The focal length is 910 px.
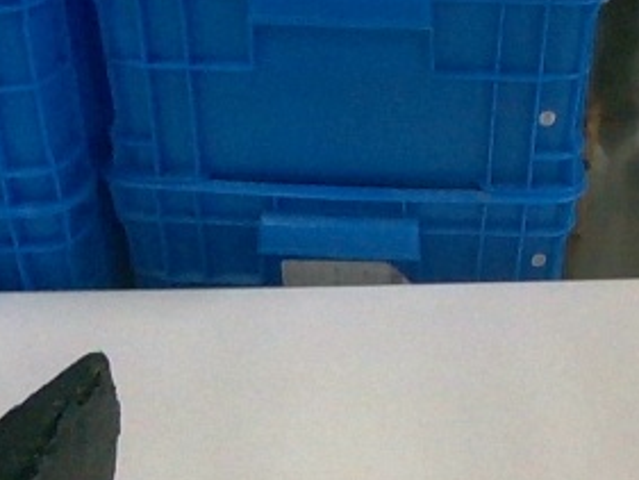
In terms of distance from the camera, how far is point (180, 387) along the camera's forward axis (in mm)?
512

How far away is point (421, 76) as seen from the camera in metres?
0.55

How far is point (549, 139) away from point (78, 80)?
0.967 ft

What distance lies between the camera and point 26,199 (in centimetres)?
57.3

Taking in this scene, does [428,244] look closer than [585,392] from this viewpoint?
No

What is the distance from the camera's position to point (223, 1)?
53.2cm

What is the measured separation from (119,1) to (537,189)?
0.930 feet

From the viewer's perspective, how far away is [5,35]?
51.6cm

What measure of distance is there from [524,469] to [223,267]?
0.26m

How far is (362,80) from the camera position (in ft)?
1.81

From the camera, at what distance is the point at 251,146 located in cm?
58.4

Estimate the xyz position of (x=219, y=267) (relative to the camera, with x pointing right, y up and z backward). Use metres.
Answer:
(-0.068, -0.018, -0.633)

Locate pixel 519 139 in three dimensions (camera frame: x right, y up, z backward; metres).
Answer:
(0.126, 0.064, -0.567)

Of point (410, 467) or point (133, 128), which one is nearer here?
point (410, 467)

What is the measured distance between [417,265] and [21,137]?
10.23 inches

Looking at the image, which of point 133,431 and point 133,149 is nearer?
point 133,431

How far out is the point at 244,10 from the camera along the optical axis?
0.53m

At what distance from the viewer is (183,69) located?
55.8 cm

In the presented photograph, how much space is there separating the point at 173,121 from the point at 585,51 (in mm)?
259

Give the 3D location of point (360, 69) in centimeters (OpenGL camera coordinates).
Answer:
(2.4, 10.4, -54.9)

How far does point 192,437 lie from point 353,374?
95 millimetres
